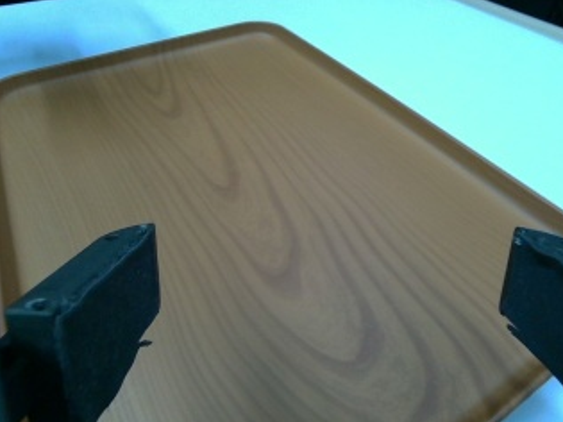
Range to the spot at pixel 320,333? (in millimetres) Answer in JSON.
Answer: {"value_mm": 174}
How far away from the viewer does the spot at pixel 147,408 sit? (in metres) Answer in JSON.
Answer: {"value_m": 0.154}
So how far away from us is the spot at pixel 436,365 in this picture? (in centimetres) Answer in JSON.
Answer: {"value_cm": 16.2}
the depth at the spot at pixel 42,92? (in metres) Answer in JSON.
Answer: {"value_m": 0.328}
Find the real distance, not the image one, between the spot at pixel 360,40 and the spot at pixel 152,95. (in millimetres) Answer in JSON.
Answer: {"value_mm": 215}
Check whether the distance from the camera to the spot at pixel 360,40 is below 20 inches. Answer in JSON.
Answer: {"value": true}
